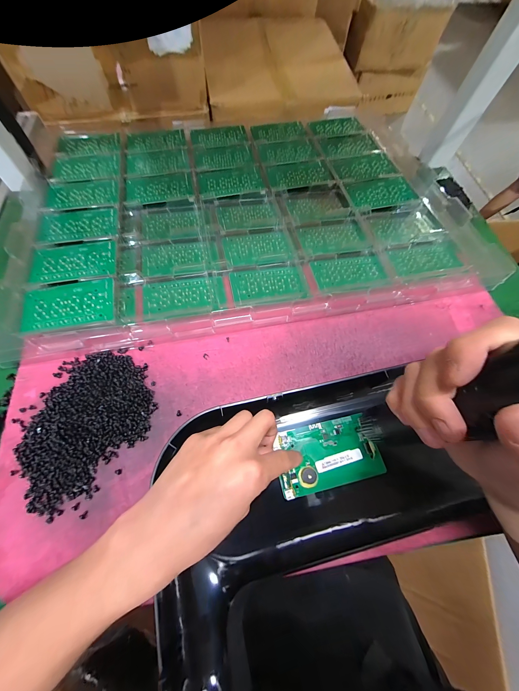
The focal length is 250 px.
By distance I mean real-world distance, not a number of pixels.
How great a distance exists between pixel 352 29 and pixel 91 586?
2.573 meters

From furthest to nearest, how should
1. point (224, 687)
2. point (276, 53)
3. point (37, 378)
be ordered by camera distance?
point (276, 53) > point (37, 378) > point (224, 687)

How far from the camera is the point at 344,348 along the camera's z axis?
12.80 inches

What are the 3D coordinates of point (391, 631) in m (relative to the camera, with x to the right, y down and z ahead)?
(0.174, 0.380, 0.354)

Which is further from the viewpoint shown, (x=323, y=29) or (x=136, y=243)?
(x=323, y=29)

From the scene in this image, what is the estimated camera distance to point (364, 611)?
0.358 metres

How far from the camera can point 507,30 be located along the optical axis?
1.150 feet

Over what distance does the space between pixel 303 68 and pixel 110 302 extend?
119.3 cm

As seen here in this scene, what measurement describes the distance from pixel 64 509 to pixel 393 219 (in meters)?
0.568

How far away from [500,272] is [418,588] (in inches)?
23.79

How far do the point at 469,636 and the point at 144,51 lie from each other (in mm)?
1445

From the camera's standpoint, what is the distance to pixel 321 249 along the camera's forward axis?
37.3 cm

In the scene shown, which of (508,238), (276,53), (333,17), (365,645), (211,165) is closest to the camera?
(365,645)

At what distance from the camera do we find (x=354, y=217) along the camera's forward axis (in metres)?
0.394

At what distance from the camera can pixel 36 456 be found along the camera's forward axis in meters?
0.240

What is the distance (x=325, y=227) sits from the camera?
1.295 feet

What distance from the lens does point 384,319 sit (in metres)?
0.344

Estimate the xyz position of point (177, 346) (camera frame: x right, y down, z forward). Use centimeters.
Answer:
(-10.4, 0.1, 30.7)

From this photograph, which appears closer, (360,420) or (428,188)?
(360,420)

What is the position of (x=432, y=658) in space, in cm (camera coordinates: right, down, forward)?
(24.0, 43.7, 37.6)

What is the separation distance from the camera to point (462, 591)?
490mm

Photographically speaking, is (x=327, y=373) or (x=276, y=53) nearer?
(x=327, y=373)

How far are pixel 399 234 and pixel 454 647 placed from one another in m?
0.712
